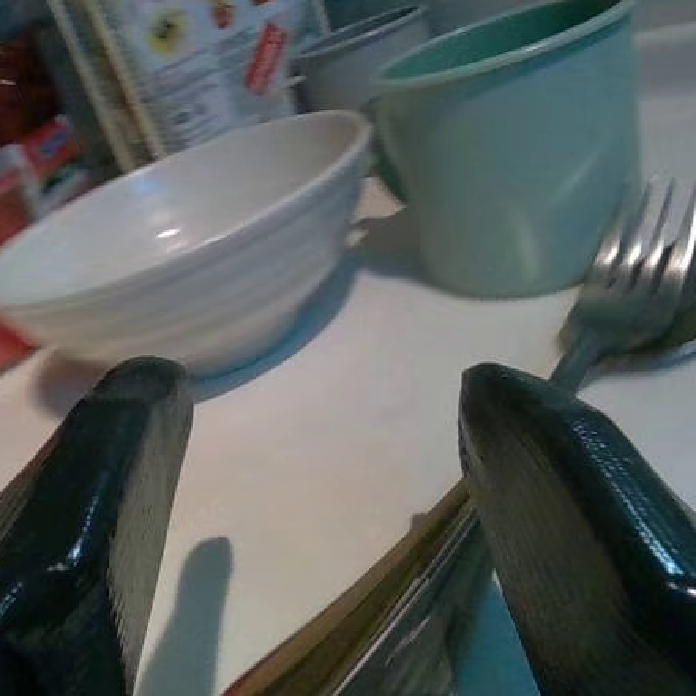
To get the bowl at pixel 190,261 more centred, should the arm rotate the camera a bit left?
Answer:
Yes.
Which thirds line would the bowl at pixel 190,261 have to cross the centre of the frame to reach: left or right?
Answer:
Right.
